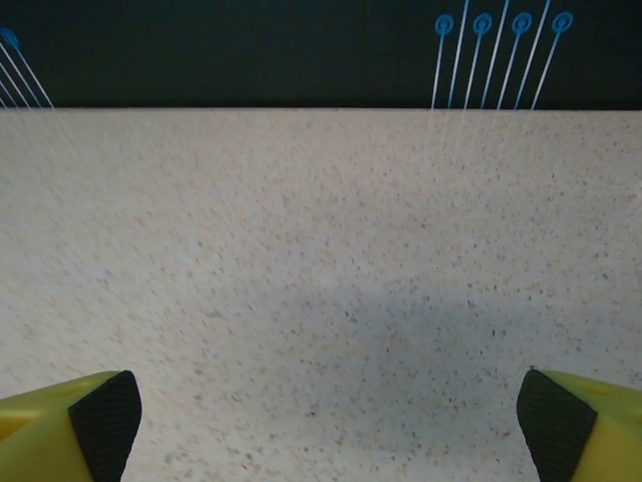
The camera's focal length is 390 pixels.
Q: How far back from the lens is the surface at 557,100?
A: 43.0 cm
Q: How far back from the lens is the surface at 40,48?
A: 47.3 cm
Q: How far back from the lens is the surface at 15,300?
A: 31.2 cm
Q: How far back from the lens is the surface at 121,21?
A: 43.5 cm
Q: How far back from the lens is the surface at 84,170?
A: 42.2 cm
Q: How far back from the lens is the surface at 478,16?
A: 38.3 cm
